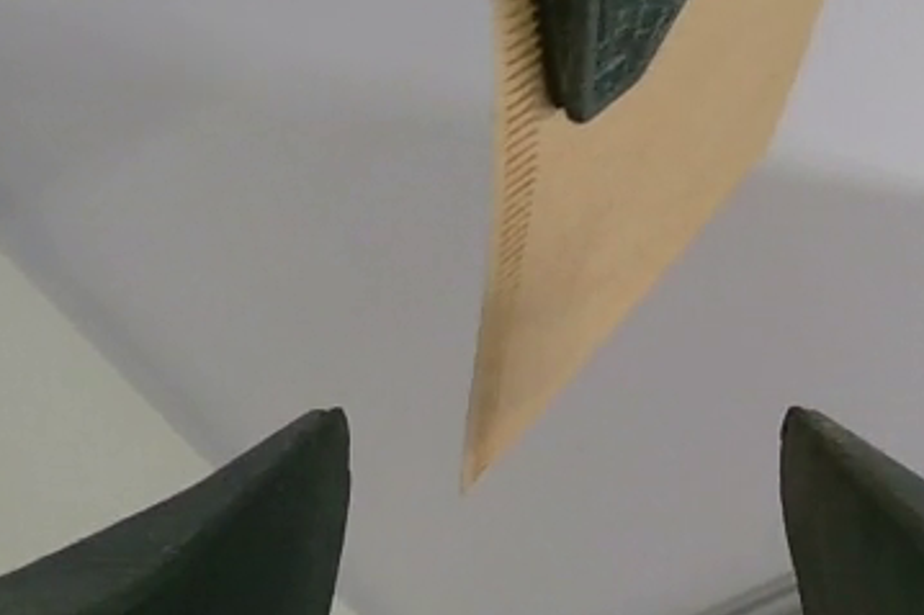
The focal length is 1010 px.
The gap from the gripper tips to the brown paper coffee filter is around 3.4 cm.
